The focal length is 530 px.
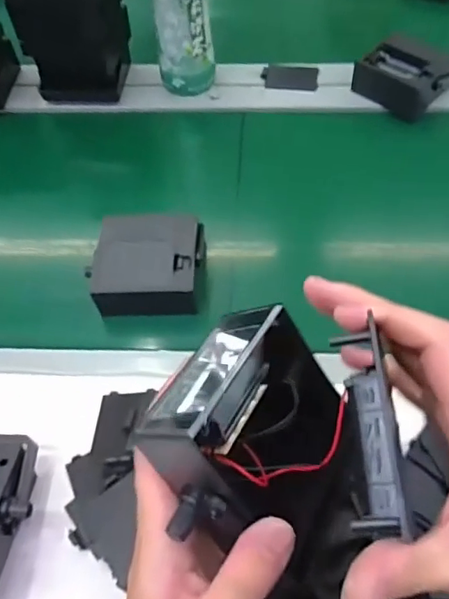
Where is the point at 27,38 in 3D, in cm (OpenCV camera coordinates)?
(-20.9, -27.8, 55.3)

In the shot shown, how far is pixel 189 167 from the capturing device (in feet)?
2.34

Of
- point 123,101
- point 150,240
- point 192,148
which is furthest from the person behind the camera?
point 192,148

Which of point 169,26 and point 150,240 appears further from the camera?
point 169,26

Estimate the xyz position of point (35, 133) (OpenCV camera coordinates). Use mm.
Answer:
(-244, -217, 685)

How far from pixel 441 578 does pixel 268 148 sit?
3.043 feet

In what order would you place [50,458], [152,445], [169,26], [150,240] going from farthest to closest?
[169,26]
[150,240]
[50,458]
[152,445]

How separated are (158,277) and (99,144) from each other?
1.068 feet

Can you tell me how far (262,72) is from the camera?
0.62 metres

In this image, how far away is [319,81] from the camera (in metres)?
0.61

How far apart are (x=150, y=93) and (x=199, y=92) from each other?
0.06 m

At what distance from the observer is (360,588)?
0.17 metres

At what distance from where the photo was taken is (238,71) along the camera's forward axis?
24.41 inches

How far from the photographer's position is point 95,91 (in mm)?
592

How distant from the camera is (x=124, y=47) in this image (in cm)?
60.0

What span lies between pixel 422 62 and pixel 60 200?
1.631ft

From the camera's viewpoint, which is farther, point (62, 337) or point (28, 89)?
point (62, 337)

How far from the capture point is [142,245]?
18.03 inches

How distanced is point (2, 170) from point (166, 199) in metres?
0.22

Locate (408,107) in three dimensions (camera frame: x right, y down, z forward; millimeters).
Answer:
(203, -213, 566)

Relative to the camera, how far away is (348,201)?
1261 mm

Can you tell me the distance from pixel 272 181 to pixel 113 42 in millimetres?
555

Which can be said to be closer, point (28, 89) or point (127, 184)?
point (28, 89)
